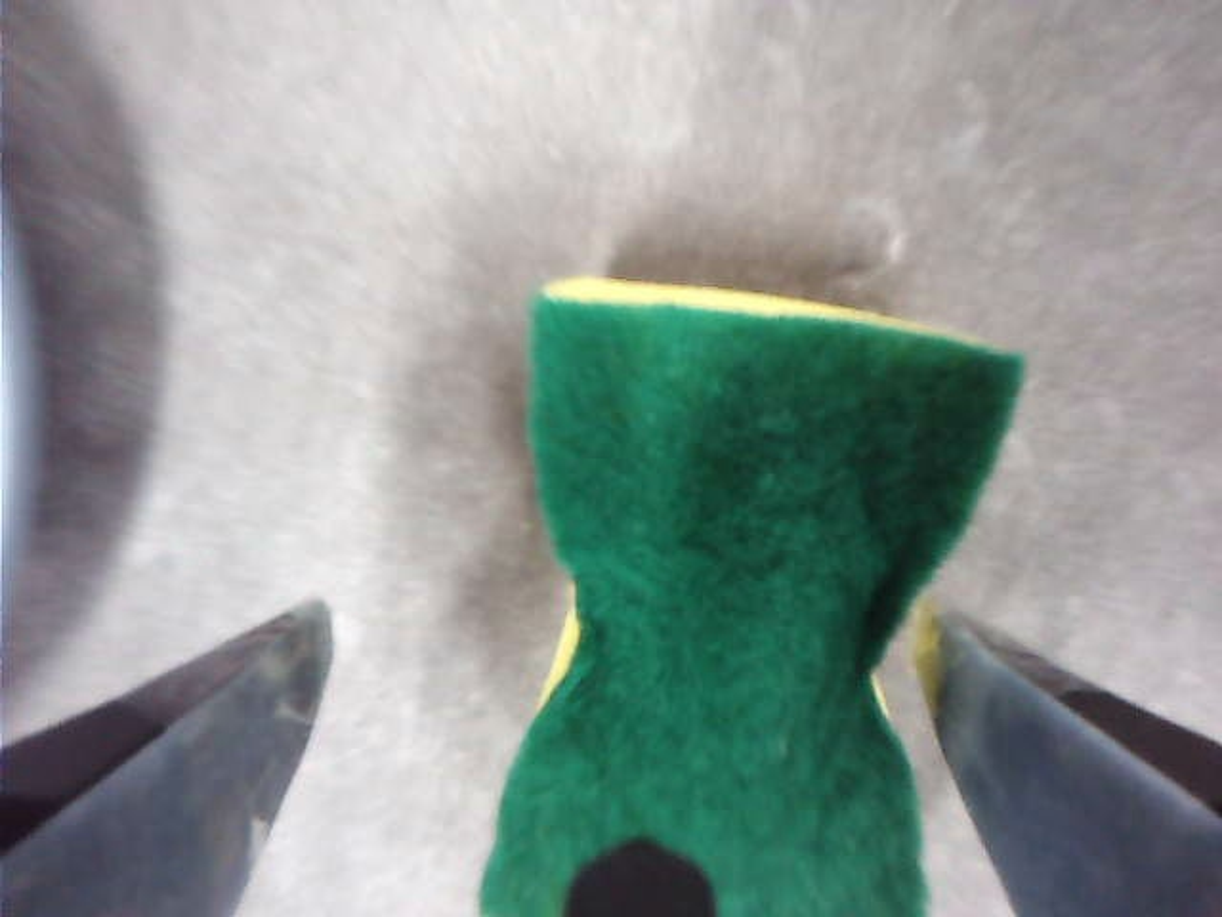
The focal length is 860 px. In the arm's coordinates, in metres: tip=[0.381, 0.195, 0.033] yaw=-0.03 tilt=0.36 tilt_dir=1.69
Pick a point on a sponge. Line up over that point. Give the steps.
Sponge: at (755, 575)
Spot straight below the gripper: (625, 622)
Error right in the picture ≈ 0.019 m
Error up in the picture ≈ 0.011 m
Picture right, in the arm's axes = (cos(yaw), sin(yaw)) = (cos(-0.03), sin(-0.03)) = (1.000, -0.030)
Picture up, in the arm's axes = (-sin(yaw), cos(yaw)) = (0.030, 1.000)
Move = error right * picture right + error up * picture up = 0.019 * (1.000, -0.030) + 0.011 * (0.030, 1.000) = (0.019, 0.010) m
Target = tip + move = (0.381, 0.195) + (0.019, 0.010) = (0.400, 0.205) m
Length of the move = sqrt(0.019^2 + 0.010^2) = 0.021 m
Lined up before the move (within 0.02 m)? 0.021 >= 0.02, so no
